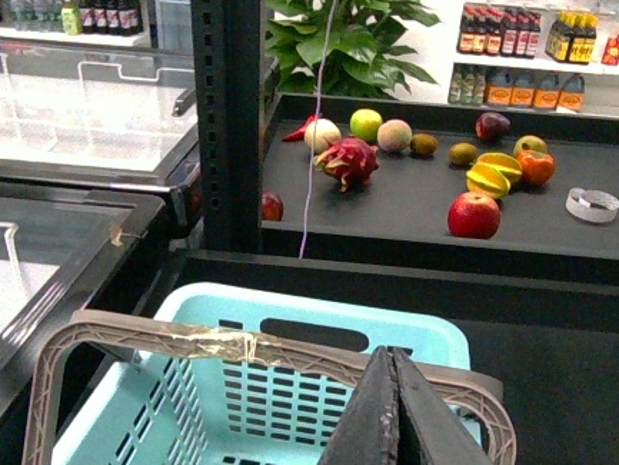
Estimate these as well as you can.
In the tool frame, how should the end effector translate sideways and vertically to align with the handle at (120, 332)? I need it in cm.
left: 13.2; down: 13.9
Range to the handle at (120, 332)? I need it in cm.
33.5
